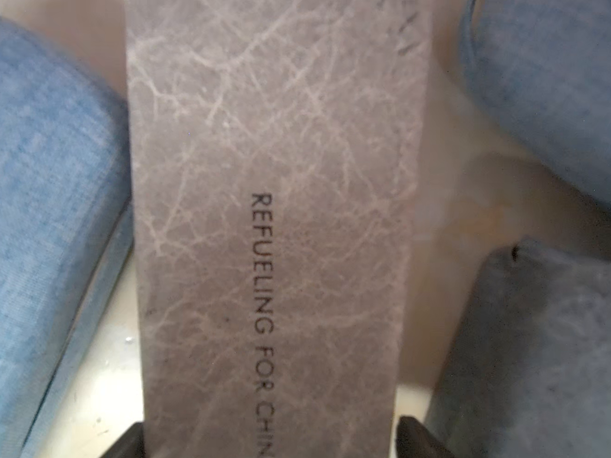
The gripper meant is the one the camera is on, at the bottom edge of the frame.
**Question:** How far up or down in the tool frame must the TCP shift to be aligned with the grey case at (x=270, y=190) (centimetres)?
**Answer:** up: 7.2

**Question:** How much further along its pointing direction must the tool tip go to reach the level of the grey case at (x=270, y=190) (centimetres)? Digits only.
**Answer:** 0.8

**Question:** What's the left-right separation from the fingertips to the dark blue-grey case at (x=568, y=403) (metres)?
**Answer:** right: 0.081

